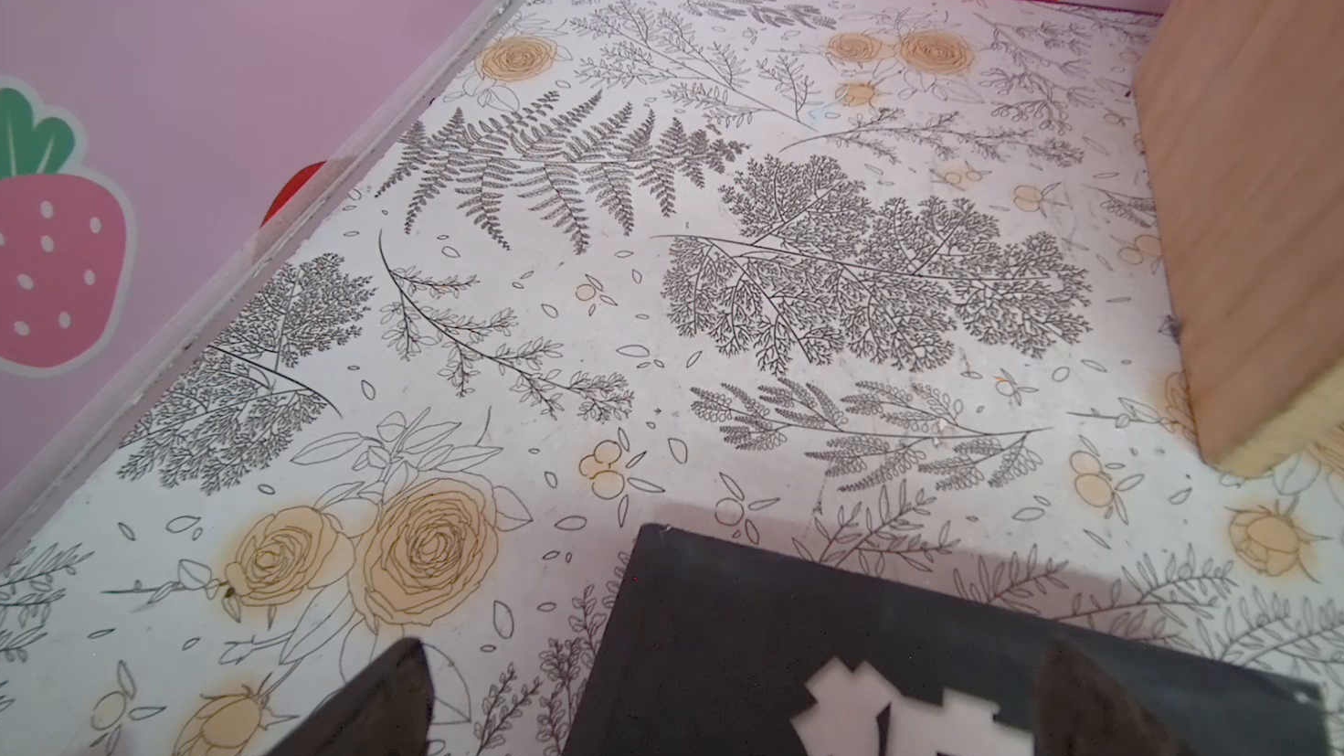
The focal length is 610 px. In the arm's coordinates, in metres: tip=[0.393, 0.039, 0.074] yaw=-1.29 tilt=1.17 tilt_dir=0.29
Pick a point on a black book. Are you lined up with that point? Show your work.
Black book: at (741, 628)
Going straight down, the gripper lands at: (739, 734)
Gap right in the picture ~ 0.000 m
Gap up in the picture ~ 0.020 m
Picture right, in the arm's axes = (cos(yaw), sin(yaw)) = (cos(-1.29), sin(-1.29)) = (0.277, -0.961)
Picture up, in the arm's axes = (-sin(yaw), cos(yaw)) = (0.961, 0.277)
Move = gap right * picture right + gap up * picture up = 0.000 * (0.277, -0.961) + 0.020 * (0.961, 0.277) = (0.019, 0.006) m
Goal = tip + move = (0.393, 0.039) + (0.019, 0.006) = (0.412, 0.045) m
Length of the move = sqrt(0.019**2 + 0.006**2) = 0.01992 m
Lined up (within 0.02 m)? 0.01992 < 0.02, so yes
